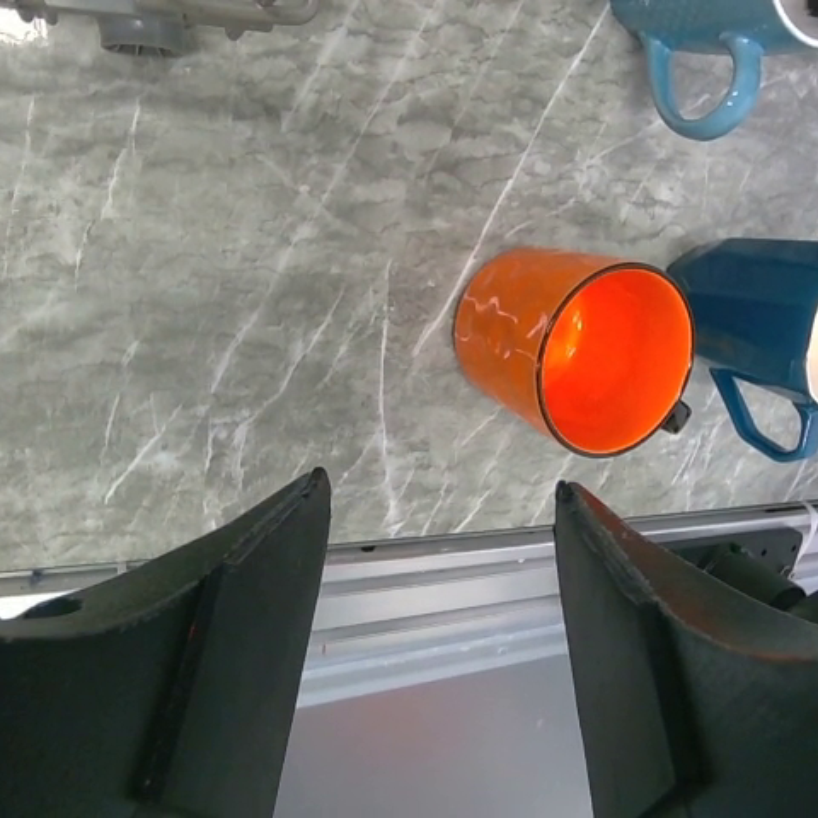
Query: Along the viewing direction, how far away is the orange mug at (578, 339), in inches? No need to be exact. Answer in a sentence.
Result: The depth of the orange mug at (578, 339) is 14 inches.
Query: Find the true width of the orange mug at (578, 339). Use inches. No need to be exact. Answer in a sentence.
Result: The physical width of the orange mug at (578, 339) comes out to 4 inches.
